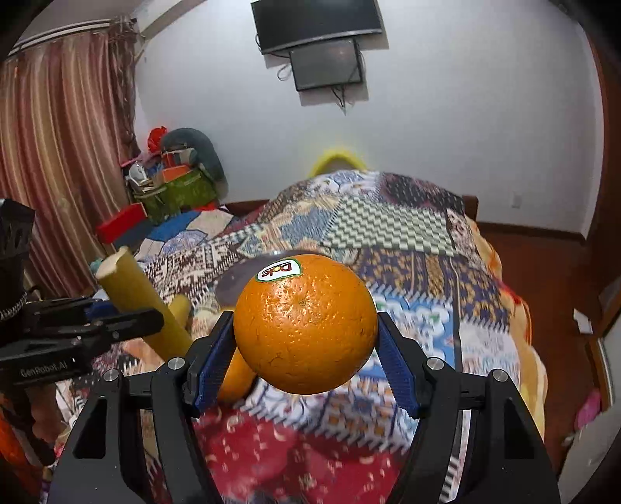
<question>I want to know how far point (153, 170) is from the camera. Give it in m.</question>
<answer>1.516</answer>
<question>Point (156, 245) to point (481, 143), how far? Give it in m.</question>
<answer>1.852</answer>
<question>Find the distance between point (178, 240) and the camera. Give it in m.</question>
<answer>0.976</answer>
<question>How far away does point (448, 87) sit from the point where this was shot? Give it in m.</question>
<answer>0.907</answer>
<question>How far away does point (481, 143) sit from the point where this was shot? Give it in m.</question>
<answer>1.022</answer>
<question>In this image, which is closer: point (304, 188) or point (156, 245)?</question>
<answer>point (304, 188)</answer>
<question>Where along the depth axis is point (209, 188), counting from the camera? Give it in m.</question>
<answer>1.735</answer>
